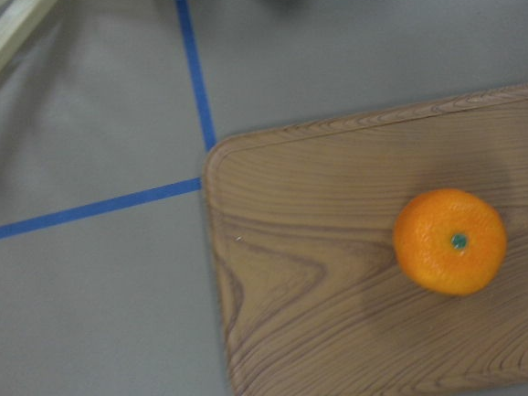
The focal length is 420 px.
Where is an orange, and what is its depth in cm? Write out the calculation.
Pixel: (448, 233)
Edges: (425, 287), (472, 195)
Size in the image = sqrt((472 - 425)**2 + (287 - 195)**2) = 103 px
Actual size ~ 6.6 cm
Distance from the camera = focal length * actual size / size in the image = 420 * 6.6 / 103 = 26.9 cm
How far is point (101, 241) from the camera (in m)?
0.344
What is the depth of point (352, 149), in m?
0.328
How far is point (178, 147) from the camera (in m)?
0.349
